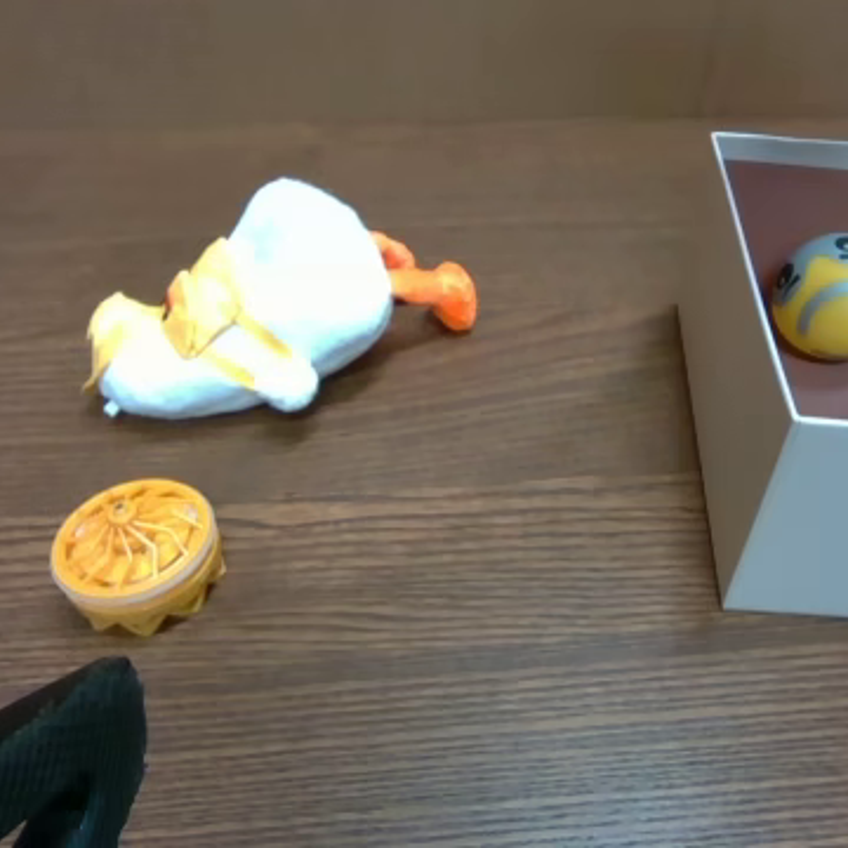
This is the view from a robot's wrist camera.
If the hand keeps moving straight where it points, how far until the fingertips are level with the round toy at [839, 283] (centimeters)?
About 25.7 cm.
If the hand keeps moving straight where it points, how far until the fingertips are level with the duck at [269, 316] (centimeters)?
About 22.0 cm.
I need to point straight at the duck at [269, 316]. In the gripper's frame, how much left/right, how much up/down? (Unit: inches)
You'd move 3.9 in left and 0.8 in down.
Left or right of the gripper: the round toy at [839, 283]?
I'd say right.
